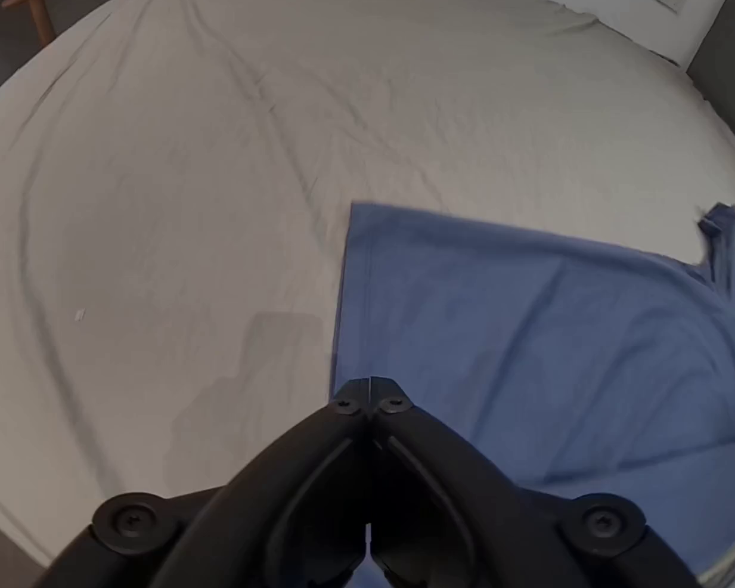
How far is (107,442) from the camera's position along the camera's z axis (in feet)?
0.587

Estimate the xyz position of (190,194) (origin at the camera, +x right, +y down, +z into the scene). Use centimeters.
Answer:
(-15.8, -8.3, 26.4)

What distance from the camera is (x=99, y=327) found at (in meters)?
0.208

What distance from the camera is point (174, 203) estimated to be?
25.9cm

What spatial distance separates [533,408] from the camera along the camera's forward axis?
8.88 inches

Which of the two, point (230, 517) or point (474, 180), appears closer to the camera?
point (230, 517)

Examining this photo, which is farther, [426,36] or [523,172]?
[426,36]

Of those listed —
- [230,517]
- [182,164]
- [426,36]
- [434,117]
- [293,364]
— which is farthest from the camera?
[426,36]

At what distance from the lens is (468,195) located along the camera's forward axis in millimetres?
297

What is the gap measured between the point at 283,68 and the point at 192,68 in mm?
129

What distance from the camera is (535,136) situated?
34.9 centimetres

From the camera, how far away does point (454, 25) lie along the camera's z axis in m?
0.466

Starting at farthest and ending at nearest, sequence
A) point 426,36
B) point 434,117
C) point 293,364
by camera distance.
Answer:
point 426,36
point 434,117
point 293,364

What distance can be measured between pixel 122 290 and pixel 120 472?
137mm

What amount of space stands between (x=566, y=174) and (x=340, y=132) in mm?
260

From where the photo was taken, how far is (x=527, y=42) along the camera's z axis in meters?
0.481

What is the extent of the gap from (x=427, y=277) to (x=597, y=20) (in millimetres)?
1219

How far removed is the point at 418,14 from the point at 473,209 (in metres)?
0.468

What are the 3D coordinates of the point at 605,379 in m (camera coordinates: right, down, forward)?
(0.198, 0.080, 0.238)

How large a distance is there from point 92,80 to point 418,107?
48.5cm

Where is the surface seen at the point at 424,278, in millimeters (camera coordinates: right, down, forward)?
(43, -11, 257)

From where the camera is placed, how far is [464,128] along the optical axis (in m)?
0.337

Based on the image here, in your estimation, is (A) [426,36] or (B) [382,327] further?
(A) [426,36]
